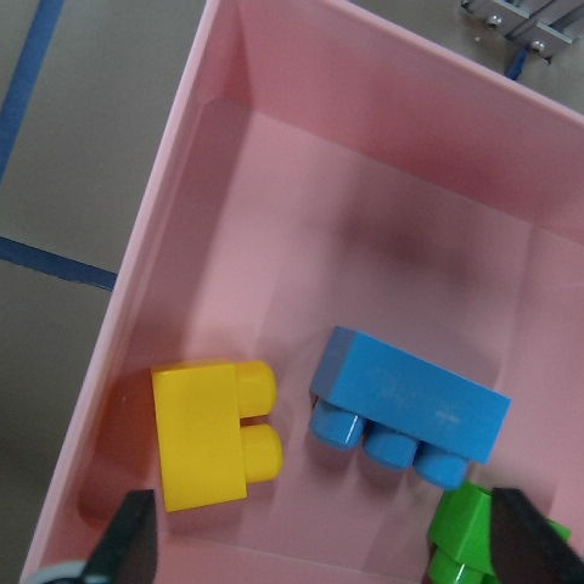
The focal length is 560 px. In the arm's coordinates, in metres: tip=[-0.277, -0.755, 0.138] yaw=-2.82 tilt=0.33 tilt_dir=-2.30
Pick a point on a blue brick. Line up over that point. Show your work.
Blue brick: at (414, 408)
Going straight down, the gripper lands at: (244, 426)
Offset right in the picture ≈ 0.085 m
Offset up in the picture ≈ 0.005 m
Picture right, in the arm's axes = (cos(yaw), sin(yaw)) = (cos(-2.82), sin(-2.82)) = (-0.949, -0.316)
Picture up, in the arm's axes = (-sin(yaw), cos(yaw)) = (0.316, -0.949)
Move = offset right × picture right + offset up × picture up = 0.085 × (-0.949, -0.316) + 0.005 × (0.316, -0.949) = (-0.079, -0.032) m
New position = tip + move = (-0.277, -0.755) + (-0.079, -0.032) = (-0.356, -0.787) m
Length of the move = √((-0.079)² + (-0.032)²) = 0.085 m
Lined up before the move (within 0.02 m)? 0.085 ≥ 0.02, so no
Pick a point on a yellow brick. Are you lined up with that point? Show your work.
Yellow brick: at (205, 439)
Going straight down, the gripper lands at: (244, 426)
Offset right in the picture ≈ -0.020 m
Offset up in the picture ≈ -0.004 m
Picture right, in the arm's axes = (cos(yaw), sin(yaw)) = (cos(-2.82), sin(-2.82)) = (-0.949, -0.316)
Picture up, in the arm's axes = (-sin(yaw), cos(yaw)) = (0.316, -0.949)
Move = offset right × picture right + offset up × picture up = -0.020 × (-0.949, -0.316) + (-0.004) × (0.316, -0.949) = (0.018, 0.010) m
New position = tip + move = (-0.277, -0.755) + (0.018, 0.010) = (-0.259, -0.745) m
Length of the move = √(0.018² + 0.010²) = 0.021 m
Lined up (within 0.02 m)? 0.021 ≥ 0.02, so no
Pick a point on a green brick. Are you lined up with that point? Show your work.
Green brick: at (475, 529)
Going straight down, the gripper lands at: (244, 426)
Offset right in the picture ≈ 0.120 m
Offset up in the picture ≈ -0.060 m
Picture right, in the arm's axes = (cos(yaw), sin(yaw)) = (cos(-2.82), sin(-2.82)) = (-0.949, -0.316)
Picture up, in the arm's axes = (-sin(yaw), cos(yaw)) = (0.316, -0.949)
Move = offset right × picture right + offset up × picture up = 0.120 × (-0.949, -0.316) + (-0.060) × (0.316, -0.949) = (-0.133, 0.019) m
New position = tip + move = (-0.277, -0.755) + (-0.133, 0.019) = (-0.410, -0.736) m
Length of the move = √((-0.133)² + 0.019²) = 0.134 m
Lined up (within 0.02 m)? 0.134 ≥ 0.02, so no
